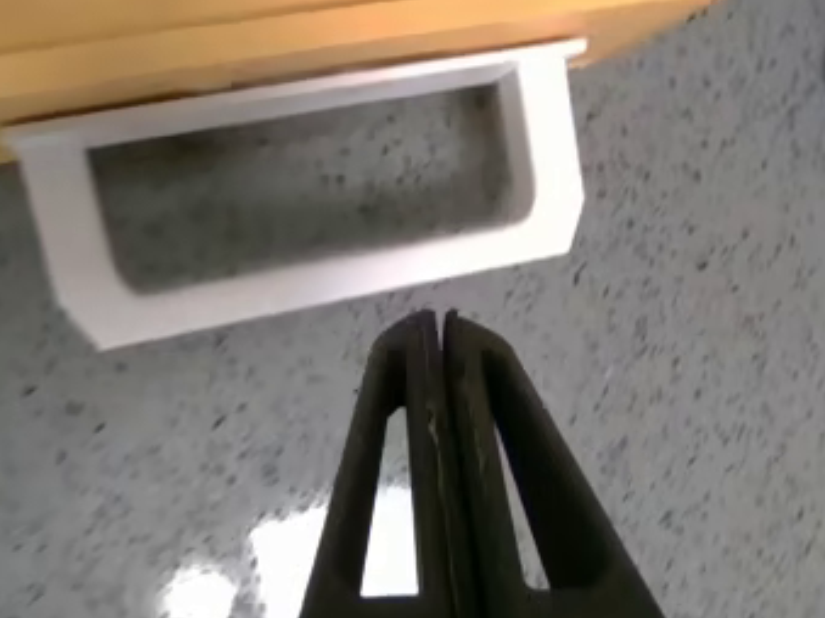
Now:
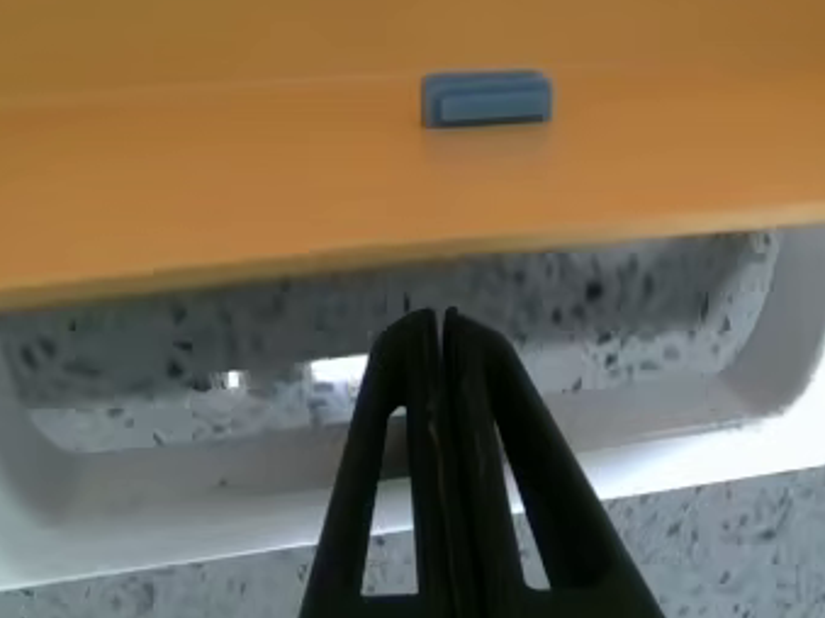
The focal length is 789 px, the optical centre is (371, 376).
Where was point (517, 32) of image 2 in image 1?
hidden
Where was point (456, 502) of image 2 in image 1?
on the gripper
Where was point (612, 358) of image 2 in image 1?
out of view
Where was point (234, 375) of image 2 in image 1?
out of view
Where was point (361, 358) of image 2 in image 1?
out of view
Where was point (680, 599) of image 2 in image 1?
out of view
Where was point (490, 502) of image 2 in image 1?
on the gripper
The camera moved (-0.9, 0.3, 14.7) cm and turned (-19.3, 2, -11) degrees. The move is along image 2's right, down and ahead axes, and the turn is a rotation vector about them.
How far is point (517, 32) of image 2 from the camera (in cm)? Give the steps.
Match in image 1: hidden, so can't triangulate
Depth ~ 11.2 cm
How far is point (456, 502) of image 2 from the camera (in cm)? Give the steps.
Match in image 1: it moves with the camera, so can't triangulate
Depth ~ 8.7 cm
